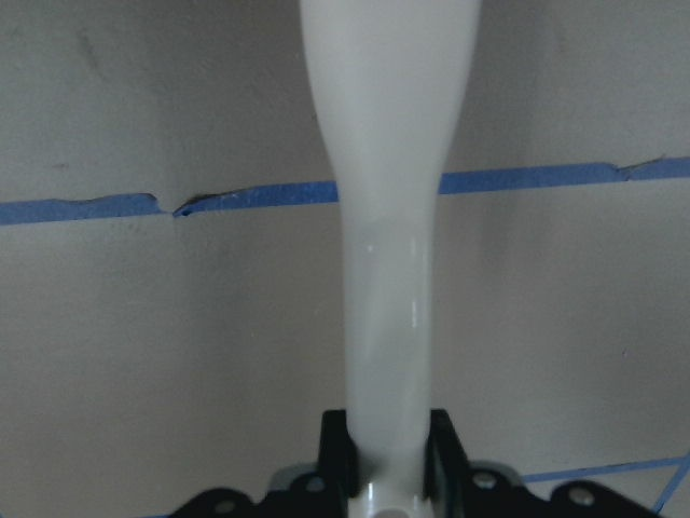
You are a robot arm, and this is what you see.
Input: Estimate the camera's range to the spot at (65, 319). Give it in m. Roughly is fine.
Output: I'd estimate 0.23 metres.
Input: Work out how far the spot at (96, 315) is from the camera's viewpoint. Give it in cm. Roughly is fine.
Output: Its depth is about 23 centimetres.
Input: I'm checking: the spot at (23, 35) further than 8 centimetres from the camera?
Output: yep
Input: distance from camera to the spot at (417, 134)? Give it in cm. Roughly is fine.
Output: Approximately 12 centimetres.
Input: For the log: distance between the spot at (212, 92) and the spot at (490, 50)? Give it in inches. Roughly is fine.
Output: Somewhere around 4 inches.
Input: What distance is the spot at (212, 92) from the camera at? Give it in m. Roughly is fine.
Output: About 0.18 metres from the camera.
